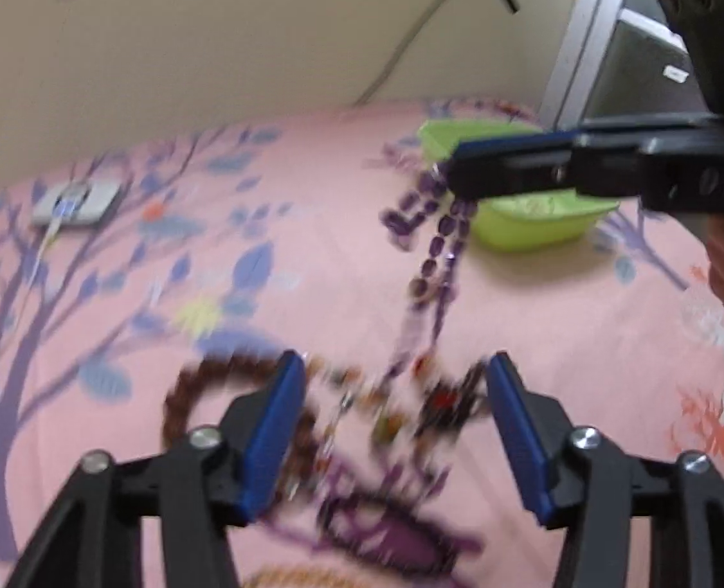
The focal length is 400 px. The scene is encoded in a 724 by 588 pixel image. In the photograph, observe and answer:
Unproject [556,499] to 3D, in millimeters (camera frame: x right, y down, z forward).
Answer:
(37, 41, 63)

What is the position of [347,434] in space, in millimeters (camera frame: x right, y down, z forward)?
(-9, 77, 208)

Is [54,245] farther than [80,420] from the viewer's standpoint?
Yes

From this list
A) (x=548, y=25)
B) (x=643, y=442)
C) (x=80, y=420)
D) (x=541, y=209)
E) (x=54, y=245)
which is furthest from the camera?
(x=548, y=25)

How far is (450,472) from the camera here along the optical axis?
197 mm

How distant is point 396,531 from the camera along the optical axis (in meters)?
0.17

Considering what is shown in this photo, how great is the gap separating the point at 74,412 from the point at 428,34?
0.56 meters

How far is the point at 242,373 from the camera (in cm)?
21.8

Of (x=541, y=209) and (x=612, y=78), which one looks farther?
(x=612, y=78)

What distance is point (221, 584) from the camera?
46 millimetres

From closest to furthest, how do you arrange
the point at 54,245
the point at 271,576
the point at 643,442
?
the point at 271,576, the point at 643,442, the point at 54,245

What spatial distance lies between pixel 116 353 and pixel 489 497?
239 mm

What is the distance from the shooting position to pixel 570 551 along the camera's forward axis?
0.166 feet

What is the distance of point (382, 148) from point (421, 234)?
167mm

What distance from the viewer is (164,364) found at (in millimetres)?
220

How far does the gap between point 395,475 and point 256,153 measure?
35.2cm

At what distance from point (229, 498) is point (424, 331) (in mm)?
207

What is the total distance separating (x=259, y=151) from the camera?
40.8 cm

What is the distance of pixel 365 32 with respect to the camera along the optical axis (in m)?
0.41

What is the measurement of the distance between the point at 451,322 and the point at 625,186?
18.6 centimetres

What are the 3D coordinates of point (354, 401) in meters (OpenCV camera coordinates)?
(-0.005, 0.062, 0.222)

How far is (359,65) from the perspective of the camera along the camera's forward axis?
0.44 m

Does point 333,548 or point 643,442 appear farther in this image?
point 643,442
